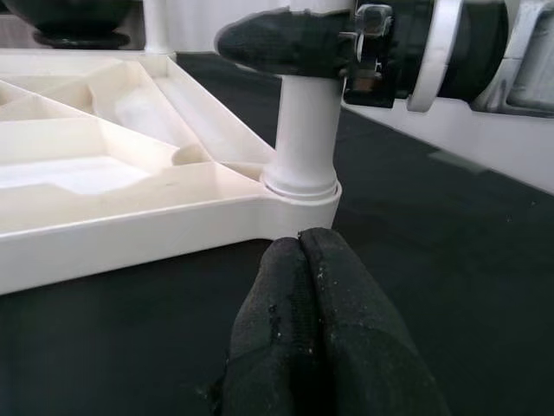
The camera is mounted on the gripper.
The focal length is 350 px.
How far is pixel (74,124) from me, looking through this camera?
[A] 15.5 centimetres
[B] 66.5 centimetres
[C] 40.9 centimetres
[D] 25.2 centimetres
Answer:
[D]
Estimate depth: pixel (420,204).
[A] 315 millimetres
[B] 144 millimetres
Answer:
[A]
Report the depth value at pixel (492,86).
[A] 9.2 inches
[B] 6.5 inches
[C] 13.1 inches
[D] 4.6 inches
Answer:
[B]
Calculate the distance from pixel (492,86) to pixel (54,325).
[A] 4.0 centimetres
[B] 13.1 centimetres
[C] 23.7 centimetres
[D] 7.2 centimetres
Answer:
[C]
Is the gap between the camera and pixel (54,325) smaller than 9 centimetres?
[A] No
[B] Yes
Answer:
[A]
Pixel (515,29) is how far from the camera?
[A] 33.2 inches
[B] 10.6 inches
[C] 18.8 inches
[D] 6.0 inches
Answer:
[D]
